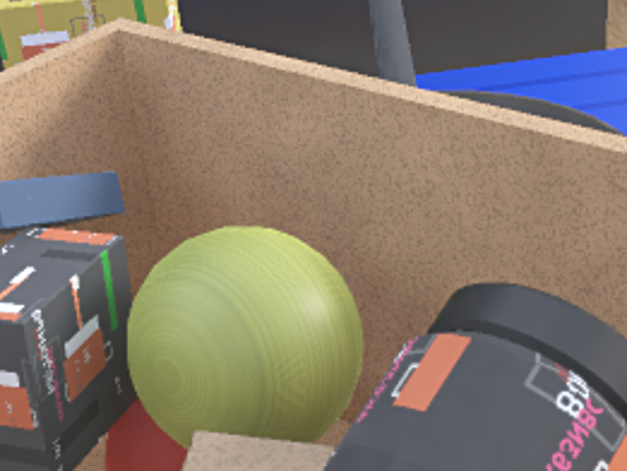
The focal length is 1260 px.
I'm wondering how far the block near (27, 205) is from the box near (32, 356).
Somewhere around 7.8 centimetres.
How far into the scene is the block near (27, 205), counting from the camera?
It's 45.6 centimetres away.
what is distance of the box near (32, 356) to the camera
Estimated at 39.7 centimetres.
